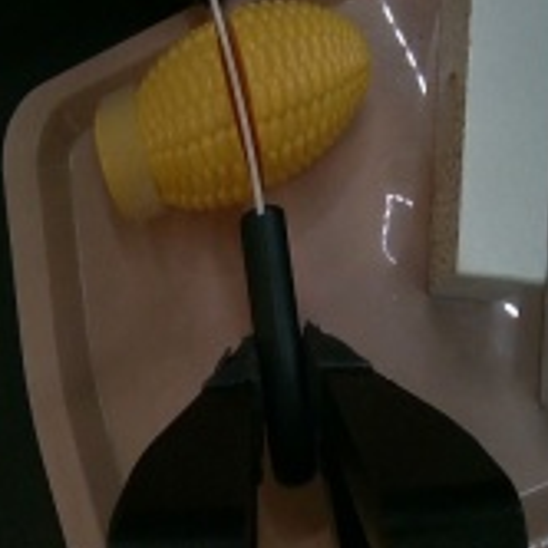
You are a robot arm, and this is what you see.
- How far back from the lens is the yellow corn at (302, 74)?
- 13.2 centimetres
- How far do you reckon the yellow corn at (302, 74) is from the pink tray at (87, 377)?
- 9.0 centimetres
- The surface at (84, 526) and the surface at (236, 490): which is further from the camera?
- the surface at (84, 526)
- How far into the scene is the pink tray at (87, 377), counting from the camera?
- 15.4 centimetres
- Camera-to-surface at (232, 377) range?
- 11.2 centimetres
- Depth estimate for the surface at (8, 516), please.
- 15.5 centimetres
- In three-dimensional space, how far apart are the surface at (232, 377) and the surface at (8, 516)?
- 9.4 centimetres
